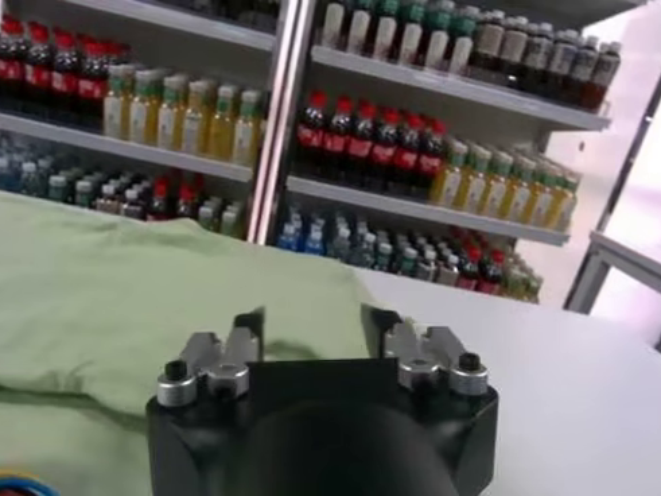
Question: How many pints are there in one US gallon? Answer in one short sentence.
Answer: There are 8 pints in one US gallon.

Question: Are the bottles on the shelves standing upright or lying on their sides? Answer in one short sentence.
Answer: The bottles are standing upright.

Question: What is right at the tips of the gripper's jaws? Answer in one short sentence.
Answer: Light green fabric is at the tips of the jaws.

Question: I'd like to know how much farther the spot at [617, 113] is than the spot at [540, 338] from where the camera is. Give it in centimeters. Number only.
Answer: 88.6

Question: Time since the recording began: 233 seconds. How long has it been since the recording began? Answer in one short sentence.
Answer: It has been 233 seconds since the recording began.

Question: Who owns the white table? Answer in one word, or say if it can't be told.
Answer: Unknown

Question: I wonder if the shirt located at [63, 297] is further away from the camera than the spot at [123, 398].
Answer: yep

